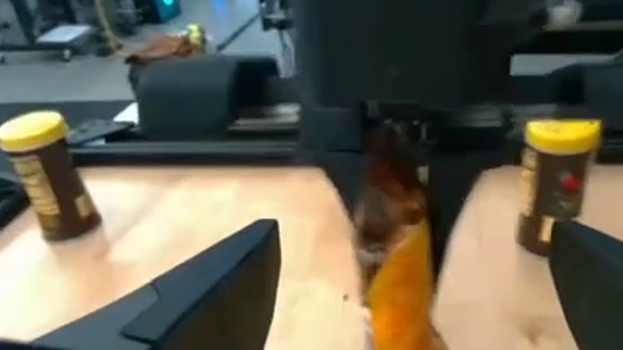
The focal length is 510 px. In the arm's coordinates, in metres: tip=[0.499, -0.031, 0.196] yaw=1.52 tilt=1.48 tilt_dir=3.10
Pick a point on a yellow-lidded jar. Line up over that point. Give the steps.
Yellow-lidded jar: at (32, 133)
Where the gripper would land: below the picture
Error right in the picture ≈ -0.286 m
Error up in the picture ≈ 0.281 m
Picture right, in the arm's axes = (cos(yaw), sin(yaw)) = (cos(1.52), sin(1.52)) = (0.051, 0.999)
Picture up, in the arm's axes = (-sin(yaw), cos(yaw)) = (-0.999, 0.051)
Move = error right · picture right + error up · picture up = -0.286 · (0.051, 0.999) + 0.281 · (-0.999, 0.051) = (-0.295, -0.271) m
Goal = tip + move = (0.499, -0.031) + (-0.295, -0.271) = (0.204, -0.302) m
Length of the move = √((-0.295)² + (-0.271)²) = 0.401 m
Lined up already (within 0.02 m)? 0.401 ≥ 0.02, so no
